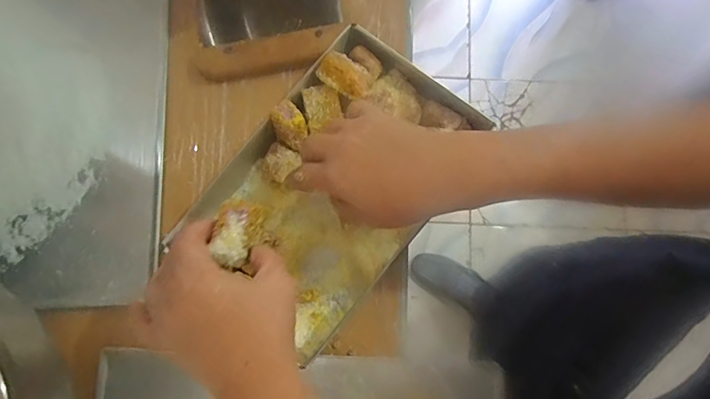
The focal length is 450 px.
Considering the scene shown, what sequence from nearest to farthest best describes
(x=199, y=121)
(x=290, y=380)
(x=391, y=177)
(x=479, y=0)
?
1. (x=290, y=380)
2. (x=391, y=177)
3. (x=199, y=121)
4. (x=479, y=0)

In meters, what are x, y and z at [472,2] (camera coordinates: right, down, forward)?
(0.357, -0.599, 1.384)

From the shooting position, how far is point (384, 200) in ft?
0.985

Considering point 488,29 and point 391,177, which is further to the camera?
point 488,29

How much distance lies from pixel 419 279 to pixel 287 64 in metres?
0.856

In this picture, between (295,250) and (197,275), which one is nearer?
(197,275)

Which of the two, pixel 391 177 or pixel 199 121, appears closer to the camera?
pixel 391 177

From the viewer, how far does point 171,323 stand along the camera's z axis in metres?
0.267

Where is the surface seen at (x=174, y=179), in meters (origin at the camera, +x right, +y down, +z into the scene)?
(-0.176, -0.019, 0.443)

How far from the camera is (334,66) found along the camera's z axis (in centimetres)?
39.3

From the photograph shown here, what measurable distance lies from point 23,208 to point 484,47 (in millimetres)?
1268

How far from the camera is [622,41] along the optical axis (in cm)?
141.1

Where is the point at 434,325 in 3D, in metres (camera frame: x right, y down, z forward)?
(0.204, 0.324, 1.171)

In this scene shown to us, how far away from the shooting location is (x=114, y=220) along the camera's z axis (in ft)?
1.431

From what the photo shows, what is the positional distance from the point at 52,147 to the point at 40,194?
0.158 feet

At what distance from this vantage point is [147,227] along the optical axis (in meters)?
0.431

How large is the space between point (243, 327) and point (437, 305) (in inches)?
39.26

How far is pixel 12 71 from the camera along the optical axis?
469 mm

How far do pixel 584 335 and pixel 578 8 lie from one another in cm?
133.1

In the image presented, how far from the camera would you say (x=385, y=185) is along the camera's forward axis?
0.979 feet

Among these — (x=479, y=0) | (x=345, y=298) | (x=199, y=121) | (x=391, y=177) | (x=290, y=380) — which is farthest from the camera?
(x=479, y=0)

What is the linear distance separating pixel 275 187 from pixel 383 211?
0.160 meters

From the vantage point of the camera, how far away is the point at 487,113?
1289 millimetres
